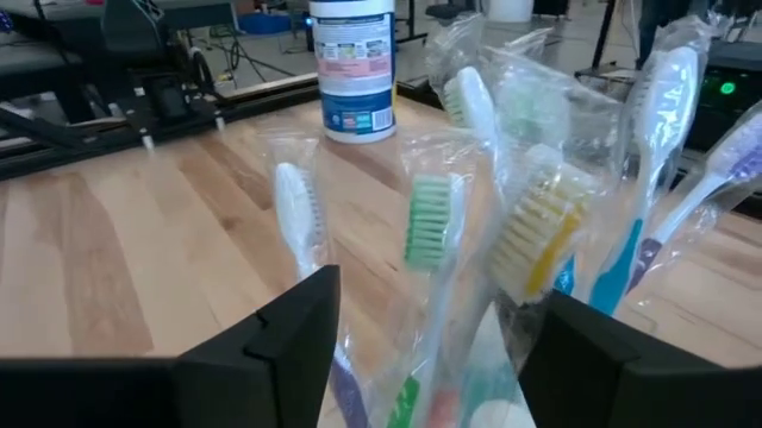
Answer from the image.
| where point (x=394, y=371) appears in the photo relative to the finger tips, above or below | below |
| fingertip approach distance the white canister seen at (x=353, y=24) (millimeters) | 410 |
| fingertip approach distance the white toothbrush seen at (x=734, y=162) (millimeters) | 50 |
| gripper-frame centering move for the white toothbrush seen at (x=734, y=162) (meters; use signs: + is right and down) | [+0.13, -0.02] |
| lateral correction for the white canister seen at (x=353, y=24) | left |
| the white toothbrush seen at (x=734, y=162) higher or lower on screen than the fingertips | higher |
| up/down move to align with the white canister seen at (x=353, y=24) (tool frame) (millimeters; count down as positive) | -107 |
